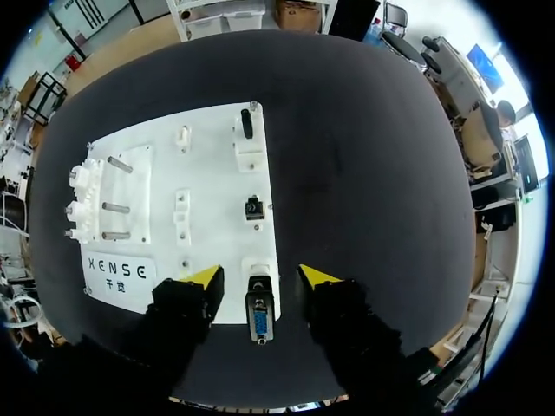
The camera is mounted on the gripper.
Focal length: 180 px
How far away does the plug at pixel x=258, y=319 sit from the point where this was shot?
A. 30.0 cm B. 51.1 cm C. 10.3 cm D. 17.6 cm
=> C. 10.3 cm
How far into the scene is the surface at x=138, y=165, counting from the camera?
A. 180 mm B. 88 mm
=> A. 180 mm
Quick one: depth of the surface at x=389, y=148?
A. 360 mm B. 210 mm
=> B. 210 mm
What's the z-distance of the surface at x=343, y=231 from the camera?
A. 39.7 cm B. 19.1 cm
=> B. 19.1 cm
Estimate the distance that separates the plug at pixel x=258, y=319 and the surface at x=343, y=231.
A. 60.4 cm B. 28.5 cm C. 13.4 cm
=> C. 13.4 cm
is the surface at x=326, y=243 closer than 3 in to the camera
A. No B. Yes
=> A. No
